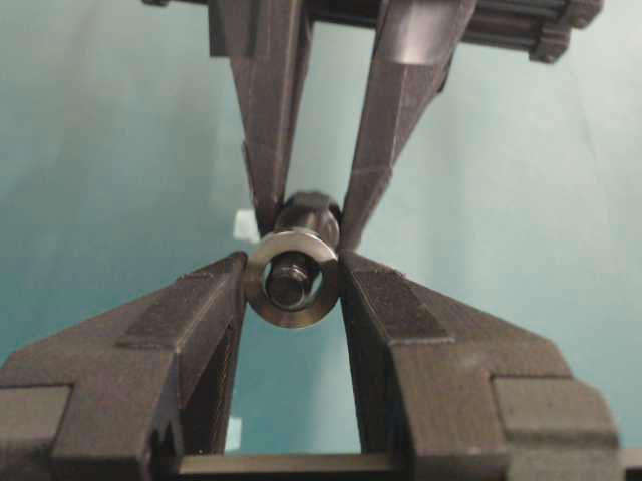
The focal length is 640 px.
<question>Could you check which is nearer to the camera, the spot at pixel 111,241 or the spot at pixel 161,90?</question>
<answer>spot at pixel 111,241</answer>
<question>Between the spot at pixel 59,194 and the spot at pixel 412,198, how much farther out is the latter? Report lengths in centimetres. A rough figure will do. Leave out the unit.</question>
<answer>4</answer>
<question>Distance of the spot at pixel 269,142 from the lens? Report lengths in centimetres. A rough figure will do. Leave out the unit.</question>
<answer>15</answer>
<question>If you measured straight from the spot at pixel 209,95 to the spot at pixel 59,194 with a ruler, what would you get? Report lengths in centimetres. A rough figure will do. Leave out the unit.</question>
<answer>8</answer>
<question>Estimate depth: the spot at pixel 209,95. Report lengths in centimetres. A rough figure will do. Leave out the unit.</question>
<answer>28</answer>
